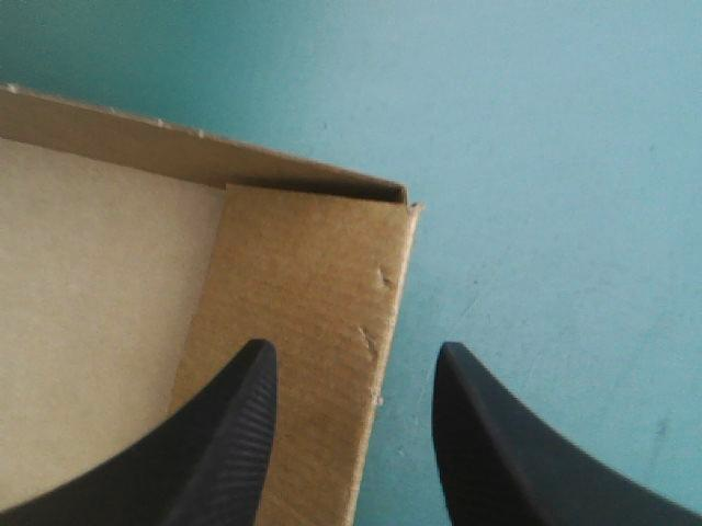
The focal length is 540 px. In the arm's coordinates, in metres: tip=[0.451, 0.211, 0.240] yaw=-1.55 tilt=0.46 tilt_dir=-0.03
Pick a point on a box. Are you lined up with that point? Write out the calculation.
Box: at (161, 246)
Spot straight below the gripper: (343, 331)
Gap right in the picture ~ -0.089 m
Gap up in the picture ~ 0.041 m
Picture right, in the arm's axes = (cos(yaw), sin(yaw)) = (cos(-1.55), sin(-1.55)) = (0.021, -1.000)
Picture up, in the arm's axes = (-sin(yaw), cos(yaw)) = (1.000, 0.021)
Move = gap right * picture right + gap up * picture up = -0.089 * (0.021, -1.000) + 0.041 * (1.000, 0.021) = (0.039, 0.090) m
Target = tip + move = (0.451, 0.211) + (0.039, 0.090) = (0.490, 0.301) m
Distance to move = sqrt(0.039**2 + 0.090**2) = 0.098 m
Lined up (within 0.02 m)? 0.098 >= 0.02, so no
